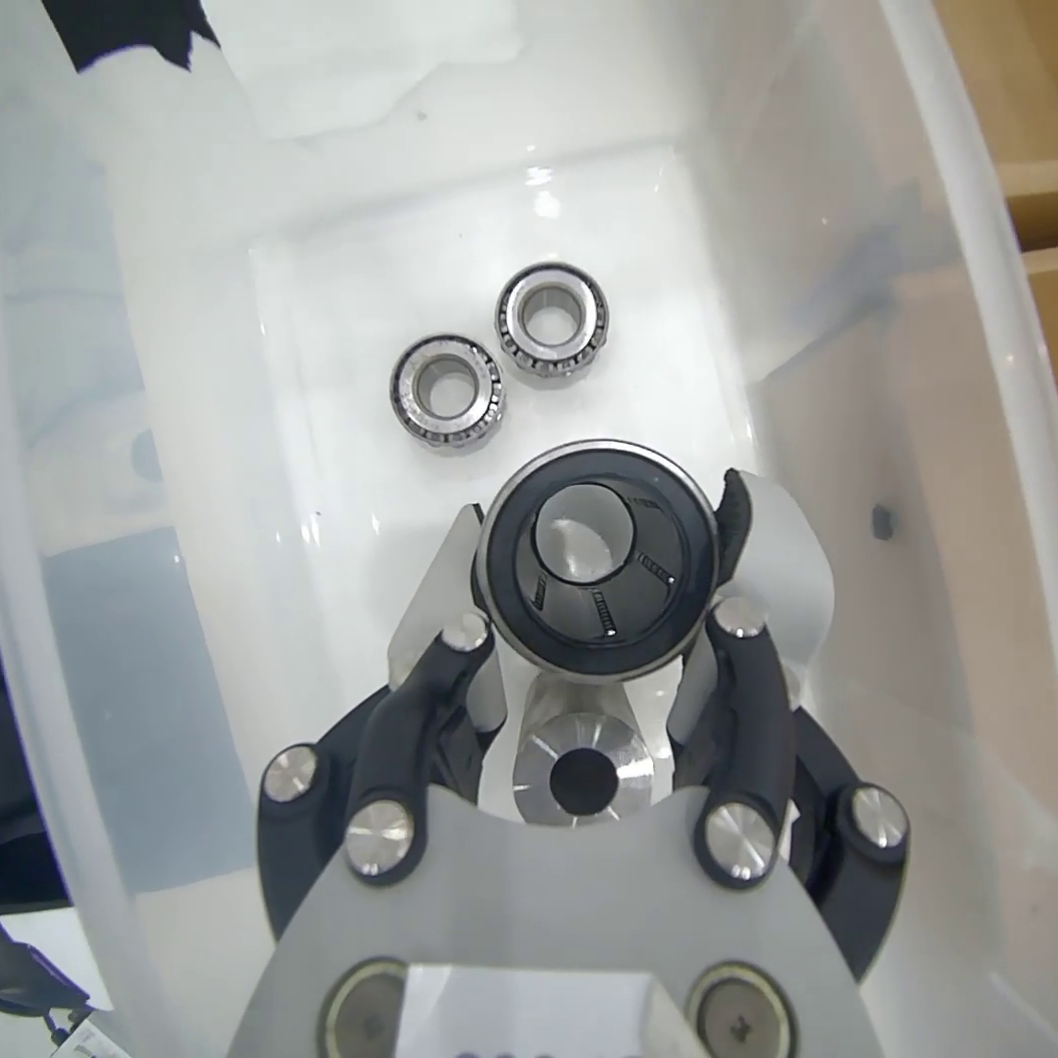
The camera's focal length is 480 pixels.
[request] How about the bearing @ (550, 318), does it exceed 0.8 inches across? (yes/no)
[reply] yes
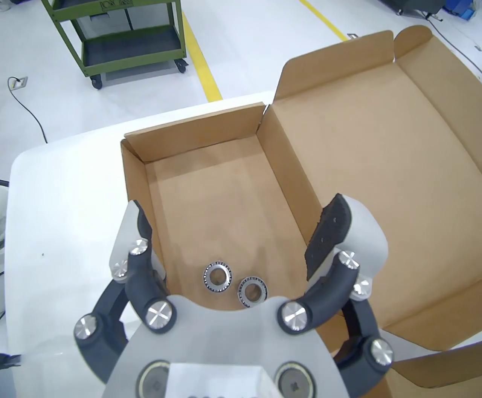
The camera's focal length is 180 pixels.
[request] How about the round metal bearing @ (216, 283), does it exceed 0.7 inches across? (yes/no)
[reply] yes
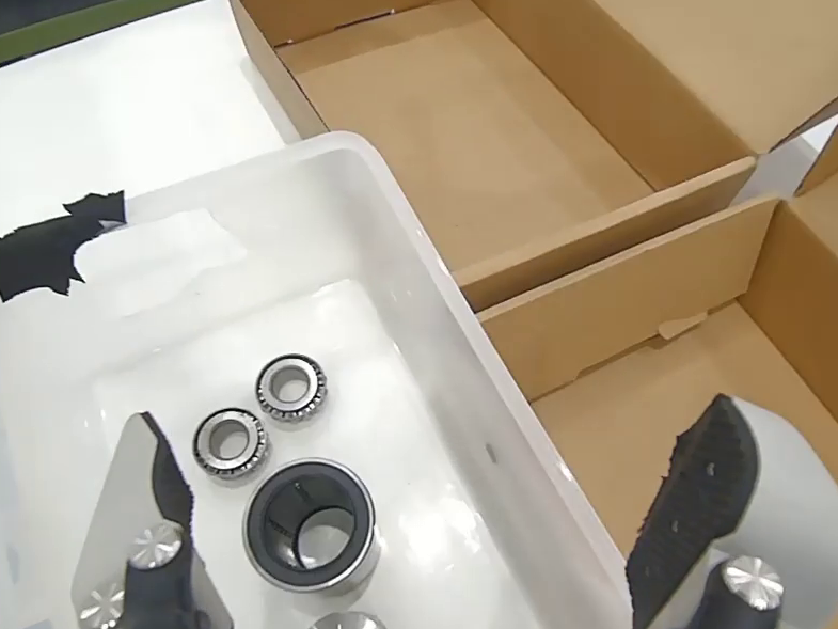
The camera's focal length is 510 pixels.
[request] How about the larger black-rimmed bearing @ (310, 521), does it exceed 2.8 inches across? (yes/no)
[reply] no
